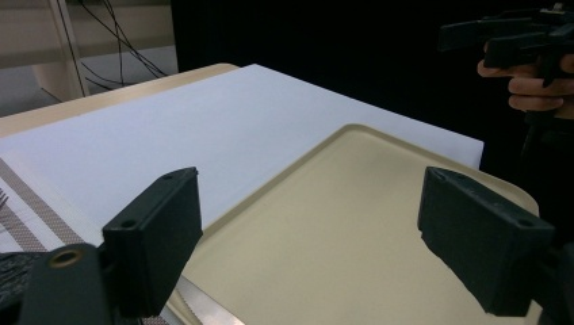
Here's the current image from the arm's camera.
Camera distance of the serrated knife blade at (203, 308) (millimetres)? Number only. 222
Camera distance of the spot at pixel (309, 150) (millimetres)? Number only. 399
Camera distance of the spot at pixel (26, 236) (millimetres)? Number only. 252
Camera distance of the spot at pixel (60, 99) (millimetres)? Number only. 1717
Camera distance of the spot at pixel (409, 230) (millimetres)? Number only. 314
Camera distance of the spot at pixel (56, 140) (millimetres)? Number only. 366
